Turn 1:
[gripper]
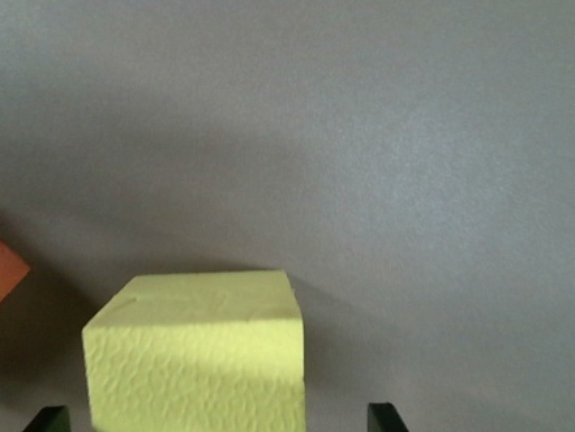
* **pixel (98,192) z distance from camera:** 18.8 cm
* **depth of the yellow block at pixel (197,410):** 12.9 cm
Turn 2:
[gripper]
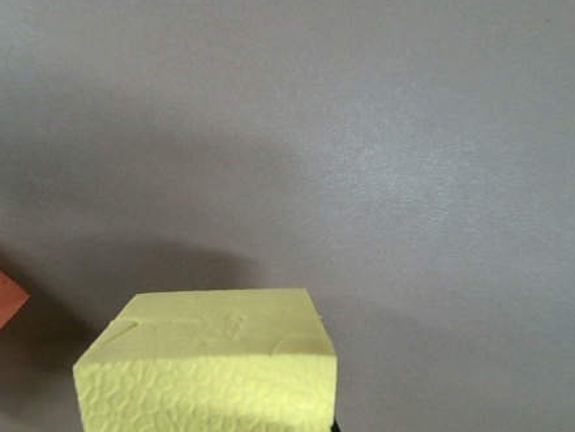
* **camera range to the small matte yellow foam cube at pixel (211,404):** 11.8 cm
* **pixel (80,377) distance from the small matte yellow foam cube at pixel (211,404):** 3.2 cm
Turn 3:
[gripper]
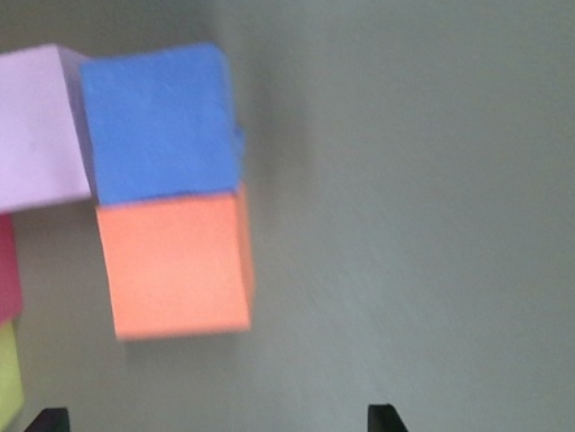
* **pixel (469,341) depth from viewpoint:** 29.1 cm
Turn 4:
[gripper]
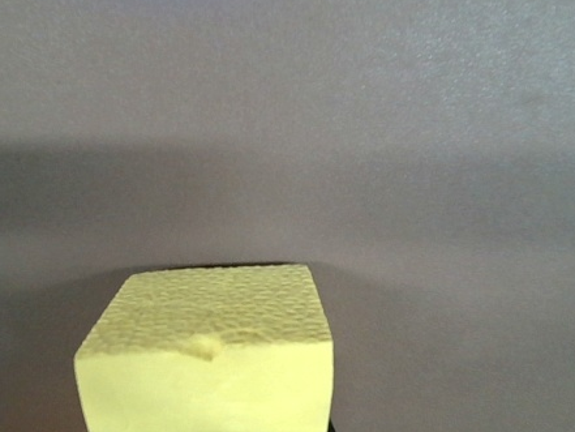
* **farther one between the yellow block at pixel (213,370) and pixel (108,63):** pixel (108,63)
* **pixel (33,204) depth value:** 16.9 cm
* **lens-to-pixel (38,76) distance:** 16.1 cm
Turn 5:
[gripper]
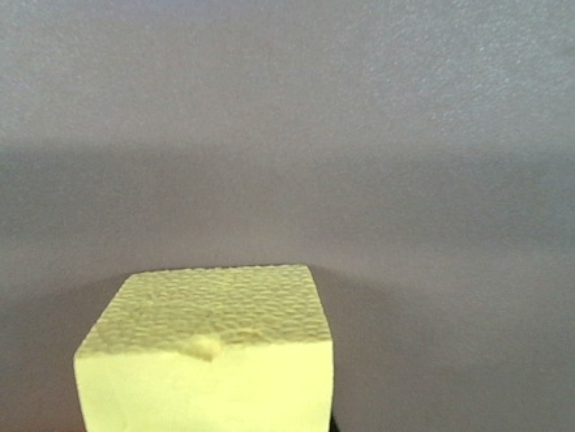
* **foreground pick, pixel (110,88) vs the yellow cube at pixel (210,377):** the yellow cube at pixel (210,377)
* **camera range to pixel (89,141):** 15.6 cm
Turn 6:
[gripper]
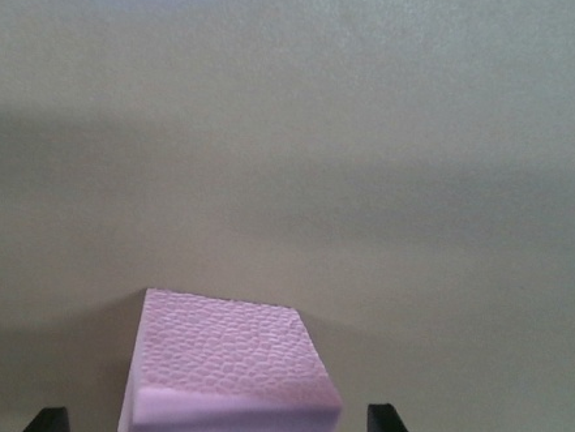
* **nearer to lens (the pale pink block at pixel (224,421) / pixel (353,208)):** the pale pink block at pixel (224,421)
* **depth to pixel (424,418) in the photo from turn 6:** 22.7 cm
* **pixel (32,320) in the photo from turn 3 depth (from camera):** 27.9 cm
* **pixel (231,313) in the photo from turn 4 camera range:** 12.5 cm
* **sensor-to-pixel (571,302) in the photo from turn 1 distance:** 20.4 cm
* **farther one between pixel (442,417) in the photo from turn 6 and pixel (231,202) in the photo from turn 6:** pixel (442,417) in the photo from turn 6
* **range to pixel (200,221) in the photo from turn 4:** 17.2 cm
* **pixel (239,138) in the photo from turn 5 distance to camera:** 15.9 cm
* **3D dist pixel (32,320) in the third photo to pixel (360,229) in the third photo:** 19.4 cm
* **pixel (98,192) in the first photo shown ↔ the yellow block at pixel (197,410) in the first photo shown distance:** 9.7 cm
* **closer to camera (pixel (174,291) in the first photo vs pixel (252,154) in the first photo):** pixel (174,291) in the first photo
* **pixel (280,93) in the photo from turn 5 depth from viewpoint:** 15.7 cm
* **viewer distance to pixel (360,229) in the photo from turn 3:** 27.7 cm
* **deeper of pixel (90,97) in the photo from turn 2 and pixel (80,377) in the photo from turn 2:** pixel (90,97) in the photo from turn 2
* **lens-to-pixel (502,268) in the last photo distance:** 21.2 cm
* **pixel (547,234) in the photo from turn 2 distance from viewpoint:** 22.8 cm
